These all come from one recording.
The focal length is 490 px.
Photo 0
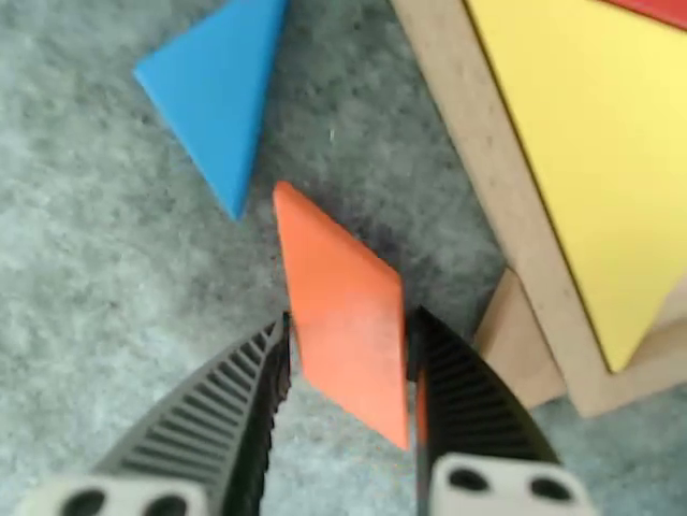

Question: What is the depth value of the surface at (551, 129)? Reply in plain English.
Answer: 9.2 cm from the camera.

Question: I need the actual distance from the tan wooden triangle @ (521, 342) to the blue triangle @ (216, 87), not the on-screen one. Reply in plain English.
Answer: Roughly 8.4 cm.

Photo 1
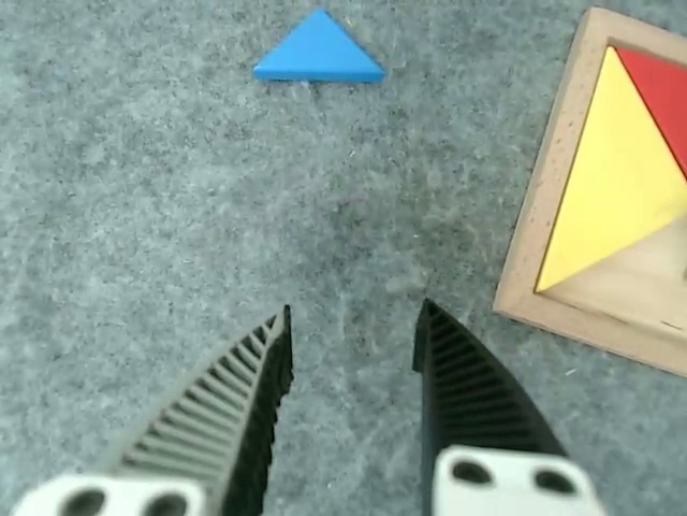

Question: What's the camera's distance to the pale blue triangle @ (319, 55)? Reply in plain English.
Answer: I'd estimate 17.1 cm.

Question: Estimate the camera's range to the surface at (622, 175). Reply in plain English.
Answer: 17.3 cm, roughly.

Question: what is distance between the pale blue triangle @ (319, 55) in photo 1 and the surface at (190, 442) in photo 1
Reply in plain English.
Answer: It comes to 13.6 cm.

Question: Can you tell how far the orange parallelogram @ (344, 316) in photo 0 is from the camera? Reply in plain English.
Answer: I'd estimate 10.7 cm.

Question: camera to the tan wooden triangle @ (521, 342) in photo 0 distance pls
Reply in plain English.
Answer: I'd say 11.1 cm.

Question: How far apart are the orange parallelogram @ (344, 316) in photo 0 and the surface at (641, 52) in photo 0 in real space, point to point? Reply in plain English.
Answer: Somewhere around 7.5 cm.

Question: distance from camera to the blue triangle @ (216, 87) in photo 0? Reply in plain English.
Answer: It's 8.9 cm away.

